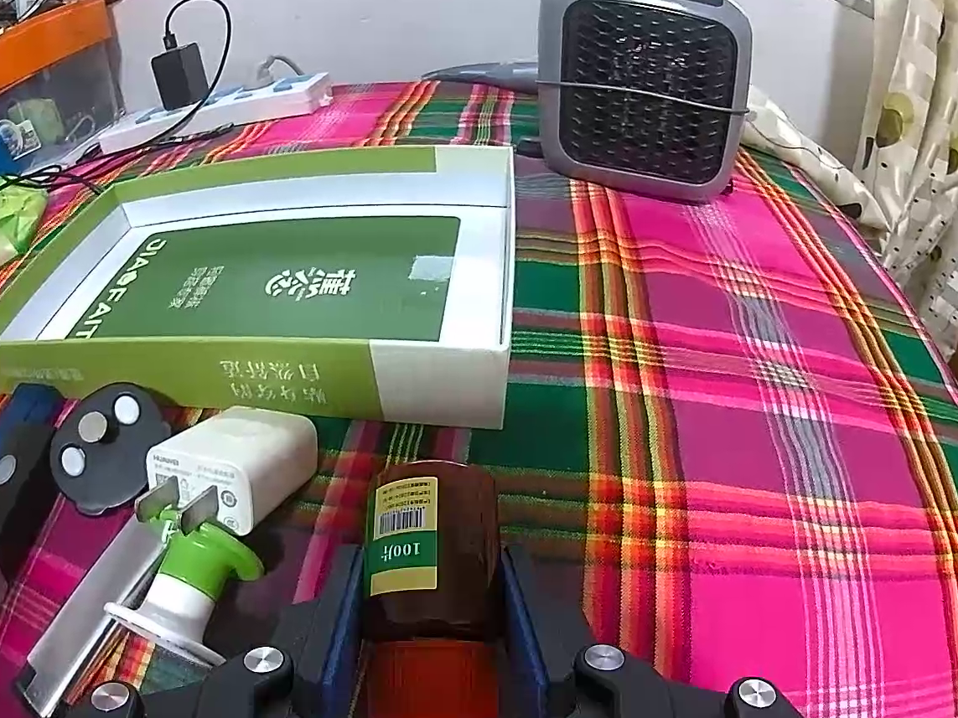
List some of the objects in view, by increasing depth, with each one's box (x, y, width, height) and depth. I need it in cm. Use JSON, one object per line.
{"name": "green and white plunger", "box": [105, 522, 160, 146], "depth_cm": 10.5}
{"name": "white power adapter", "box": [147, 406, 171, 129], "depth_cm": 11.8}
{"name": "black round plastic disc", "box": [49, 384, 123, 132], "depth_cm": 14.5}
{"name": "black power adapter", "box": [151, 34, 59, 77], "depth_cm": 37.8}
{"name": "white power strip", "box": [97, 73, 235, 82], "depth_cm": 37.9}

